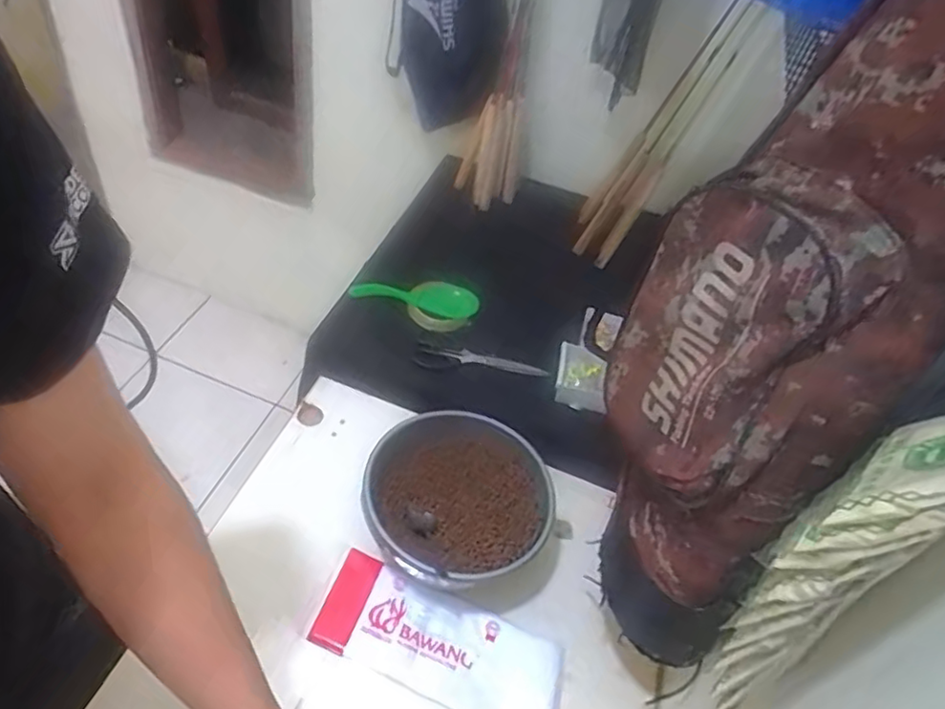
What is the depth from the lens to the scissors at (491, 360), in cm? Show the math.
Edge pixels: (416, 350), (548, 376)
True span parallel to the image plane ~ 19.4 cm
Apparent span = sqrt((548 - 416)**2 + (376 - 350)**2) = 135 px
Focal length ~ 630 px
Depth = focal length * true span / apparent span = 630 * 19.4 / 135 = 90.5 cm
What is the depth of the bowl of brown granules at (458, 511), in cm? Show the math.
Edge pixels: (360, 500), (555, 500)
True span parallel to the image plane ~ 21.6 cm
Apparent span = 555 - 360 = 195 px
Depth = focal length * true span / apparent span = 630 * 21.6 / 195 = 69.8 cm
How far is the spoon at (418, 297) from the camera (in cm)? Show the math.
Edge pixels: (354, 285), (478, 309)
True span parallel to the image plane ~ 19.1 cm
Apparent span = sqrt((478 - 354)**2 + (309 - 285)**2) = 126 px
Depth = focal length * true span / apparent span = 630 * 19.1 / 126 = 95.5 cm
